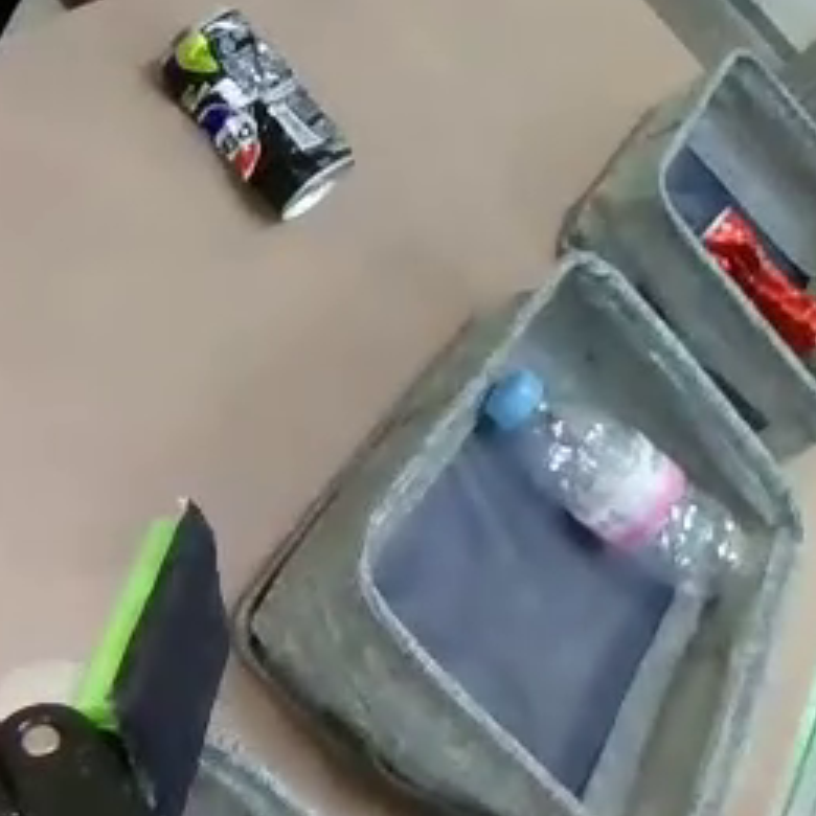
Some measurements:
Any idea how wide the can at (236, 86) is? The can at (236, 86): about 57 mm.
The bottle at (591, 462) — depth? Estimated at 588 mm.
